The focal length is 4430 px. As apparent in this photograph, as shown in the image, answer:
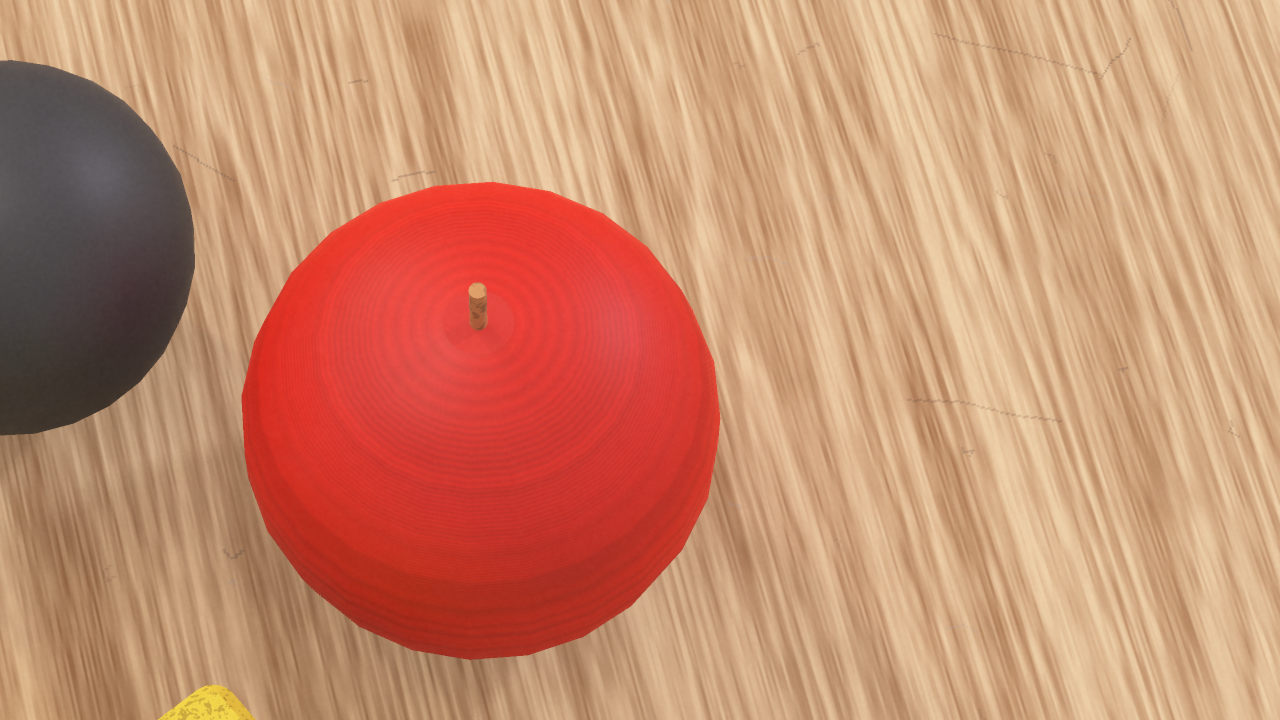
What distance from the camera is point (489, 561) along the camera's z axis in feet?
2.05

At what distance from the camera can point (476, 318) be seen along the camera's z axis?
621mm

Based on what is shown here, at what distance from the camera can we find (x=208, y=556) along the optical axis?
679 millimetres

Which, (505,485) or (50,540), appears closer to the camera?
(505,485)

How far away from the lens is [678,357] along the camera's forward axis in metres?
0.64

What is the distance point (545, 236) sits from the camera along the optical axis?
0.64 m

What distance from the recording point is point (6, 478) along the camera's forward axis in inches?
26.93

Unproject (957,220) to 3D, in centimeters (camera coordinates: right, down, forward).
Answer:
(5.1, -2.2, 70.7)

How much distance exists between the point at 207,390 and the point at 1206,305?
158mm

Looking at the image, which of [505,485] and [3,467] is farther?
[3,467]

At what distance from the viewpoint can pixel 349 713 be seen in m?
0.67

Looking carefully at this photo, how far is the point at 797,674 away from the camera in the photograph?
2.207 feet

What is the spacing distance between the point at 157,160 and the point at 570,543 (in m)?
0.09

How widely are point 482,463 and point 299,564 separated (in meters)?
0.04

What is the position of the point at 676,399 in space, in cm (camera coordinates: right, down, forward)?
(0.5, 0.6, 63.4)

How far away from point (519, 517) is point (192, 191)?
0.11 m

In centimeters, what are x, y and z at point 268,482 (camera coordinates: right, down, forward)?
(-5.4, 1.8, 63.8)

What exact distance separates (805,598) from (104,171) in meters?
0.12

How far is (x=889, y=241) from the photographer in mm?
705

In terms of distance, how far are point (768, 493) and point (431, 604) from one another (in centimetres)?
7.5
